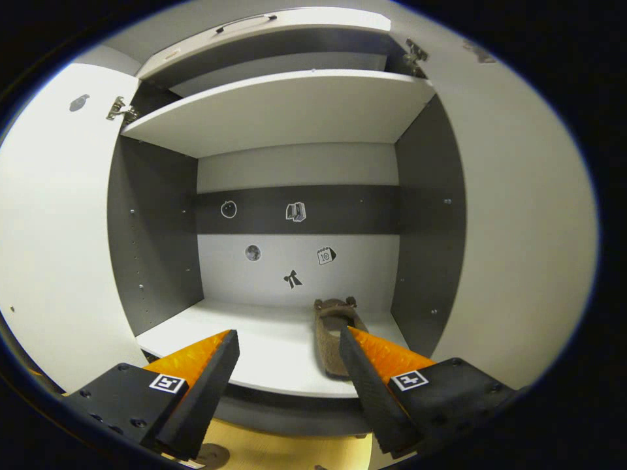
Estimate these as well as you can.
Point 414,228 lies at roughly 35 cm from the camera.
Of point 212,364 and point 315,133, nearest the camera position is point 212,364.
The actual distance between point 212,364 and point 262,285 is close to 39 cm.
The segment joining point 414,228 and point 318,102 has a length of 29 cm.
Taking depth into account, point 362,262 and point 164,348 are 44 cm apart.
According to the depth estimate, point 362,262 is 44 cm from the camera.
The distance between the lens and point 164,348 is 24 cm.
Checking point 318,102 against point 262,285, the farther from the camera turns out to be point 262,285.
